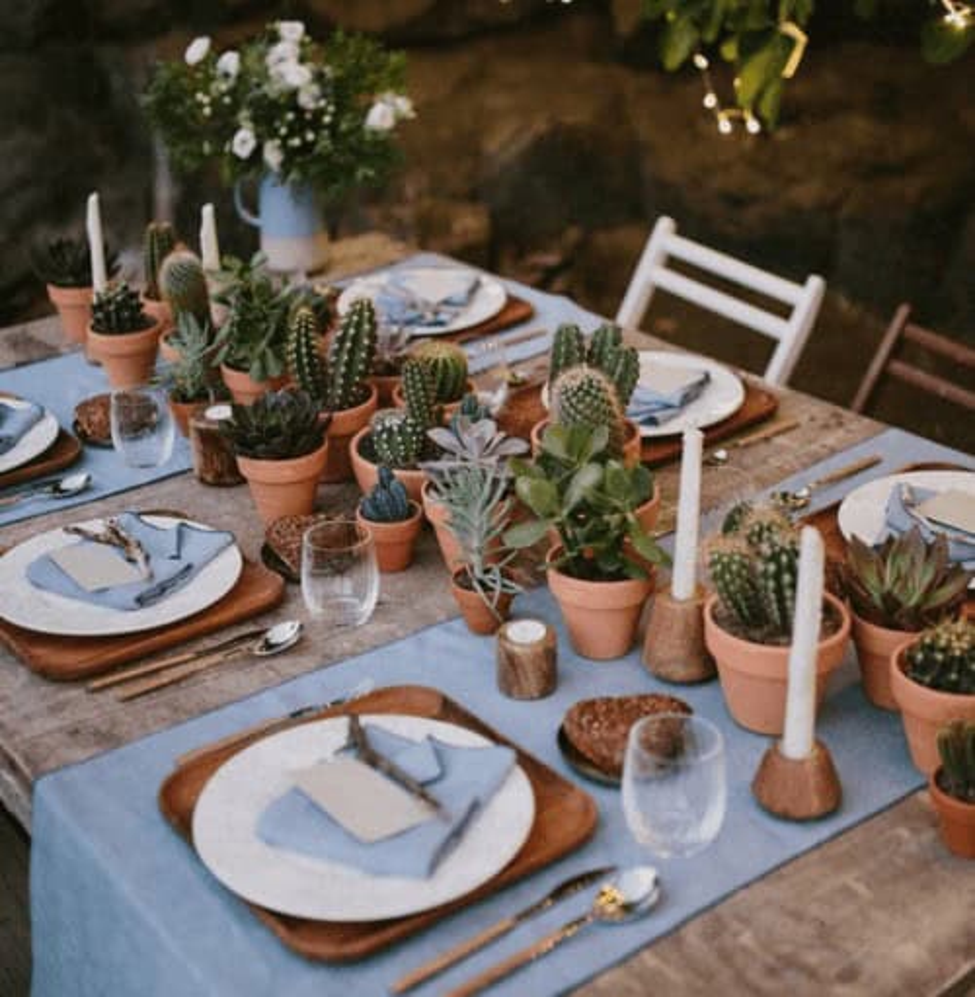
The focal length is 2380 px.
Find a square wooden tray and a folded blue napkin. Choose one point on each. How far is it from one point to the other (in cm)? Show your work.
Square wooden tray: at (367, 939), depth ≈ 176.3 cm
Folded blue napkin: at (414, 843), depth ≈ 181.9 cm
Difference in the image plane ≈ 7.1 cm
Depth difference = 181.9 - 176.3 = 5.6 cm
Total distance = √(difference in the image plane² + depth difference²) = √(7.1² + 5.6²) = 9.0 cm
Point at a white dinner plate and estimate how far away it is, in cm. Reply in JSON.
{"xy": [326, 878], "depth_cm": 180.1}
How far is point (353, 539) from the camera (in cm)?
217.3
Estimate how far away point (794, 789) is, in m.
1.897
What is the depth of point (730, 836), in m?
1.886
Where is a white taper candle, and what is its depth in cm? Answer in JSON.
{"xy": [804, 648], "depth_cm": 187.2}
